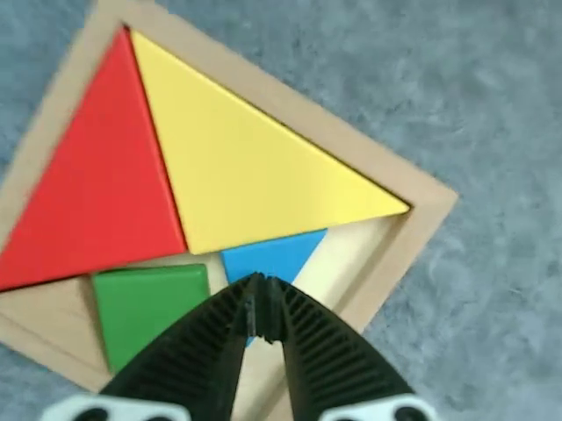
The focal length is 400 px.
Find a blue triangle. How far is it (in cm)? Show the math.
Pixel: (268, 254)
Edge pixels: (225, 272), (310, 255)
Size in pixels = √((310 - 225)² + (272 - 255)²) = 87 px
Actual size ≈ 2.8 cm
Depth = focal length · actual size / size in pixels = 400 · 2.8 / 87 = 12.9 cm
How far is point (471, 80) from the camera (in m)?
0.127
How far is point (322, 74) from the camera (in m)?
0.127
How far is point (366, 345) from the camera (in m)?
0.094
